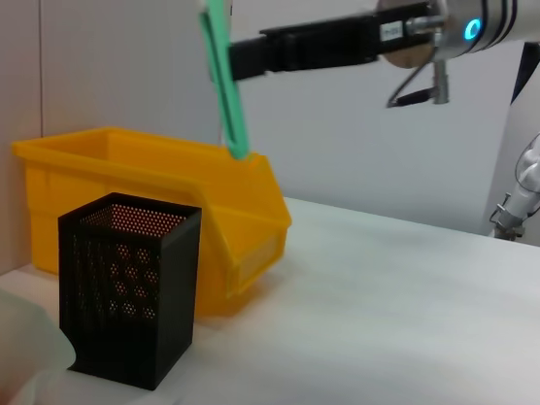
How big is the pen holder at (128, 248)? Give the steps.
Actual size ≈ 13.2 cm
Edge pixels: (119, 381), (131, 196)
Size in pixels = √((131 - 119)² + (381 - 196)²) = 185 px
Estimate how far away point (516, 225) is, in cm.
200.3
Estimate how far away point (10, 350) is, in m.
0.36
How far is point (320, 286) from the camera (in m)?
0.59
